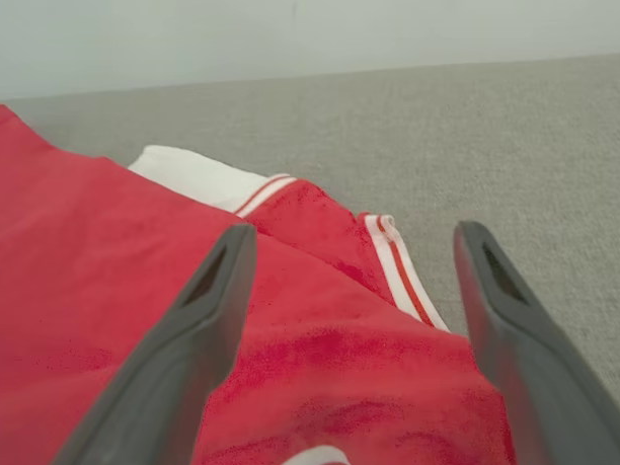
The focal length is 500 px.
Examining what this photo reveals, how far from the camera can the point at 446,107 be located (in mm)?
355

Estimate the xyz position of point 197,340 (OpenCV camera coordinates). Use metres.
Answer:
(-0.018, 0.018, 0.084)

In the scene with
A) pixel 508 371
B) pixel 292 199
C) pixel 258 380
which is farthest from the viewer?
pixel 292 199

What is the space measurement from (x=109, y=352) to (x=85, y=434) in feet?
0.582

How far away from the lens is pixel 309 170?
32.3cm

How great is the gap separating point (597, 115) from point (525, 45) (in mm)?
287

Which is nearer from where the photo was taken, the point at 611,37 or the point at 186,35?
the point at 611,37

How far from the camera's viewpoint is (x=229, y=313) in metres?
0.093

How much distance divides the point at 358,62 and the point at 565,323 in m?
0.477

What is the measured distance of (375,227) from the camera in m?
0.254

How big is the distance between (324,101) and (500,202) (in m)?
0.179

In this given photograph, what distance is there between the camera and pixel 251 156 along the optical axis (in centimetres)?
34.9

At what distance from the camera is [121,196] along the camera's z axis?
0.965 ft

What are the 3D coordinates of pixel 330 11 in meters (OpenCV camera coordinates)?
(0.024, -0.260, 0.578)

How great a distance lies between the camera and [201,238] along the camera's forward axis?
10.33 inches

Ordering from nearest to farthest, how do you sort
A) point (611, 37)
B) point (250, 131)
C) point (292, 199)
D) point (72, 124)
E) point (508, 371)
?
point (508, 371) → point (292, 199) → point (250, 131) → point (72, 124) → point (611, 37)

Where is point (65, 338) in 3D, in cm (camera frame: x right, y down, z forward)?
(-11.2, 4.9, 24.3)

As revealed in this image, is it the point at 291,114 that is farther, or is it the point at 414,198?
the point at 291,114

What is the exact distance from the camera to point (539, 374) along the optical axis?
7.1 centimetres

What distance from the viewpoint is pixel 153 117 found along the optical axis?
42.4cm

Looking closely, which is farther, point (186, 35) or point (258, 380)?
point (186, 35)

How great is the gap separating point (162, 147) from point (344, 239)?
17.6cm

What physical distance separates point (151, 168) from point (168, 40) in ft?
1.164
